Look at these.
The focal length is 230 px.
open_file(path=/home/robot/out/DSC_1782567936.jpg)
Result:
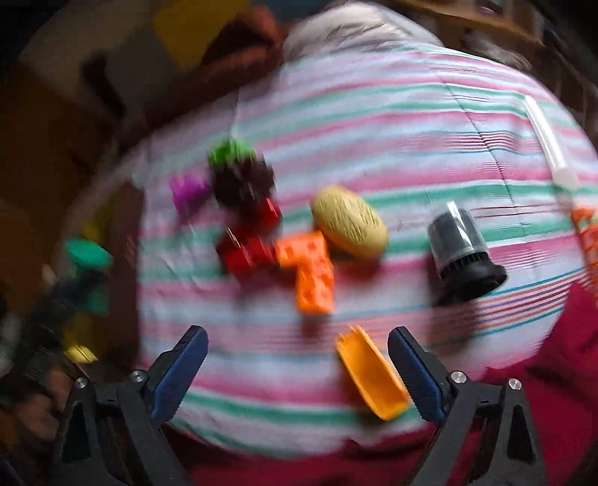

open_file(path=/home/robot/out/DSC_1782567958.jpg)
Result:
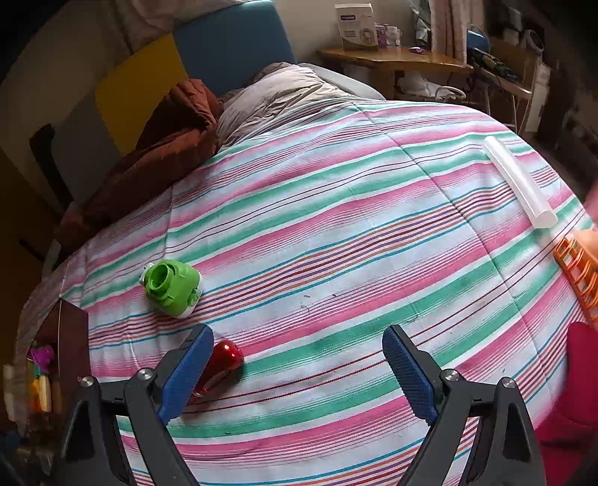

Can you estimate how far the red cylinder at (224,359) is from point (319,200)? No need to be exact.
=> They're about 194 millimeters apart.
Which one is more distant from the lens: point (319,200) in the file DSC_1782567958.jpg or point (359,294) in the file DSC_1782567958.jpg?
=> Looks like point (319,200) in the file DSC_1782567958.jpg.
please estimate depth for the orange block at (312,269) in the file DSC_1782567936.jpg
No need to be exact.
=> It's about 208 millimeters away.
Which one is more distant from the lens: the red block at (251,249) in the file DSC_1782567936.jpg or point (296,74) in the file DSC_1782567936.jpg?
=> I'd go with point (296,74) in the file DSC_1782567936.jpg.
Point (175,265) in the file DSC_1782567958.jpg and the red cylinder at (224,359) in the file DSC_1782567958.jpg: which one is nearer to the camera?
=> Should be the red cylinder at (224,359) in the file DSC_1782567958.jpg.
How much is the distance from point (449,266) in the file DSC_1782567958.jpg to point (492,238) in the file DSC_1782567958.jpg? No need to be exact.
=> Best guess: 76 millimeters.
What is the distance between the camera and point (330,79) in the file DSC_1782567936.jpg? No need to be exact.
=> Looks like 293 millimeters.
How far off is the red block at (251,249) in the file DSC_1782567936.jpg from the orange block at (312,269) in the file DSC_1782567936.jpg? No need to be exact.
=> Straight line: 70 millimeters.
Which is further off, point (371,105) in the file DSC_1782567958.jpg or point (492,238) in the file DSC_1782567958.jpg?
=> That's point (371,105) in the file DSC_1782567958.jpg.
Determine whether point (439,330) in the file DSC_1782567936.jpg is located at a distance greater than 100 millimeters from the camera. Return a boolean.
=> true
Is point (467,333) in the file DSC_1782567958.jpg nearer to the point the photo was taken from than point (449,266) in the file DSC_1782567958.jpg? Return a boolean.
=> true
